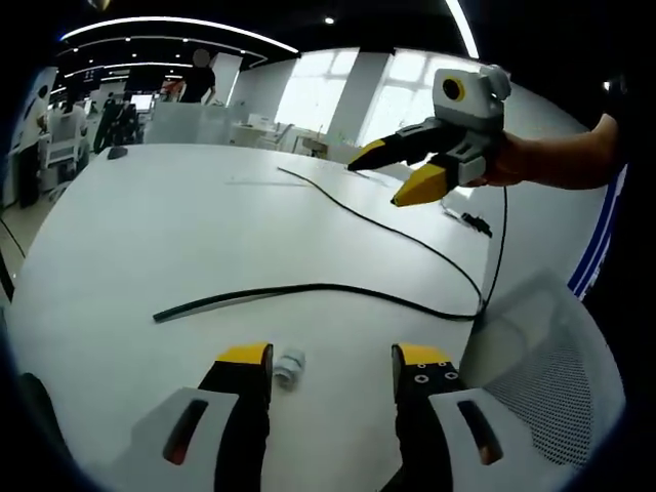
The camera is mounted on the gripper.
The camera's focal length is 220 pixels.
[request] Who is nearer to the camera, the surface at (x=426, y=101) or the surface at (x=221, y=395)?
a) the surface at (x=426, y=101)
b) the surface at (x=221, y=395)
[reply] b
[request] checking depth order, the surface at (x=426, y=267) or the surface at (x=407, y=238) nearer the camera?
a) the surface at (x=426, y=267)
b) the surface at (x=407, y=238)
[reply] a
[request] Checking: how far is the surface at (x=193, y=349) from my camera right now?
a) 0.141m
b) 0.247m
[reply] a
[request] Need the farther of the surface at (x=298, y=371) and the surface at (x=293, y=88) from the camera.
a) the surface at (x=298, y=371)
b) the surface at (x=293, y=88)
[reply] b
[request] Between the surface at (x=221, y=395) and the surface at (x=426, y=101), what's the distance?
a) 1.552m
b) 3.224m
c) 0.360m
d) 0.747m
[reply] b
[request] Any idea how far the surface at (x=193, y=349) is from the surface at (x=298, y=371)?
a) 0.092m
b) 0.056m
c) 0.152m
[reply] a
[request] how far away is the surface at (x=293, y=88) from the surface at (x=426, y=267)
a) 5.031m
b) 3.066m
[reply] a
